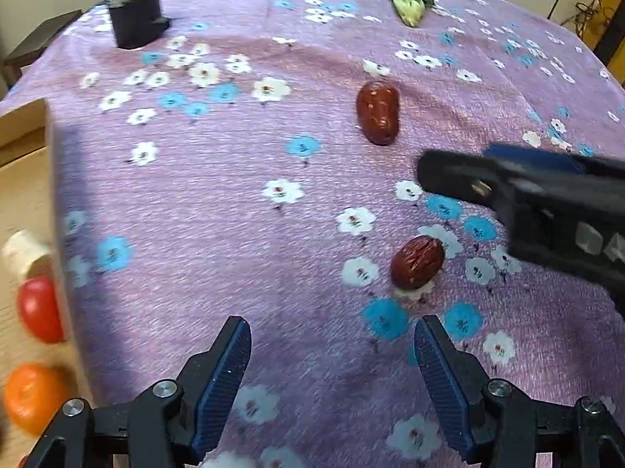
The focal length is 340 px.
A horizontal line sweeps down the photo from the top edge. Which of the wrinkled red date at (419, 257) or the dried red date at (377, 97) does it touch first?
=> The dried red date
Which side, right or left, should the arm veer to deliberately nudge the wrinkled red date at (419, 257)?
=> Right
